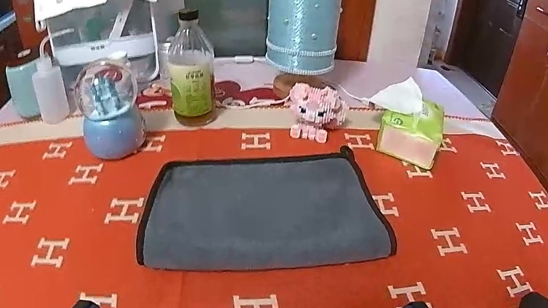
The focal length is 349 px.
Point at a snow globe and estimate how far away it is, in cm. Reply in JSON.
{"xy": [111, 116], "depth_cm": 47.1}
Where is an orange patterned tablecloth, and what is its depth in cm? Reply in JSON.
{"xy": [23, 275], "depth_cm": 36.3}
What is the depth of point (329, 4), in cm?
50.8
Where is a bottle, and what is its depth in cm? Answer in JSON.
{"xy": [193, 71], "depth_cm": 50.1}
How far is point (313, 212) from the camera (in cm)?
43.0
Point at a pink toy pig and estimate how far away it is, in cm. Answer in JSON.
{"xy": [317, 108], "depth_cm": 51.9}
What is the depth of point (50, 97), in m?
0.566
